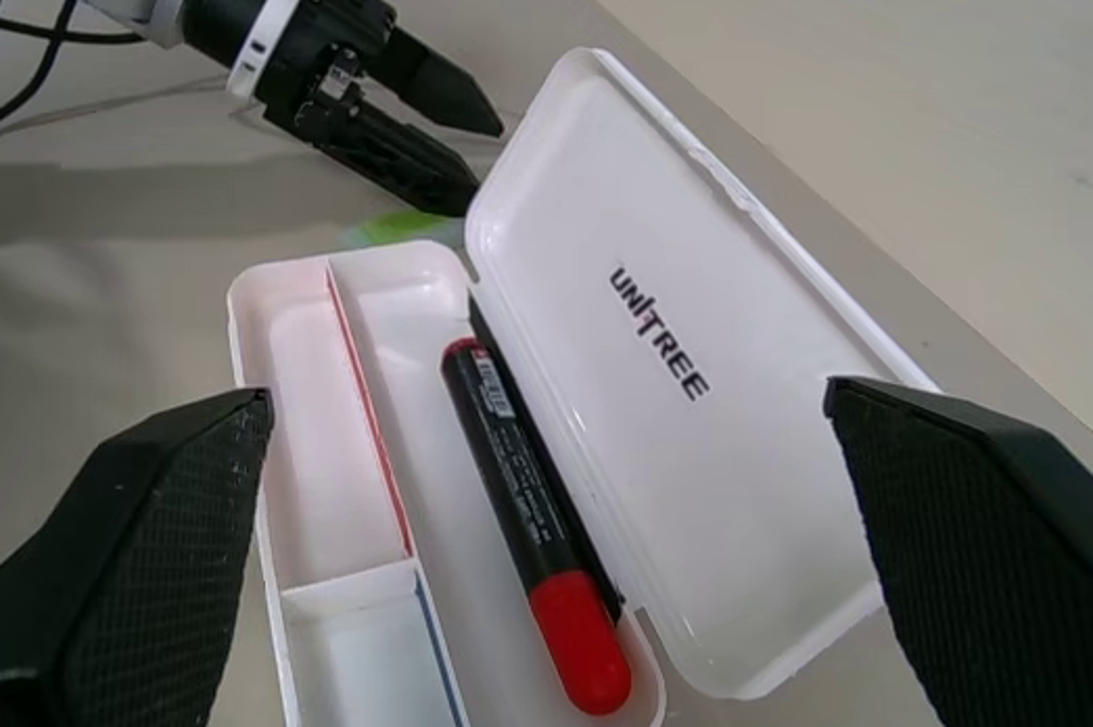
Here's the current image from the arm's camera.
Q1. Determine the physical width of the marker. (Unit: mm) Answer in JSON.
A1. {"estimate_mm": 17}

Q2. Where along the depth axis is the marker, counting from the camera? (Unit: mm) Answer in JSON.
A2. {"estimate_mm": 217}

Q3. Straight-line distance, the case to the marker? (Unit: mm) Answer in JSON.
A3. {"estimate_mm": 25}

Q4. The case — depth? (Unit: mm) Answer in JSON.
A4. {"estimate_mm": 232}

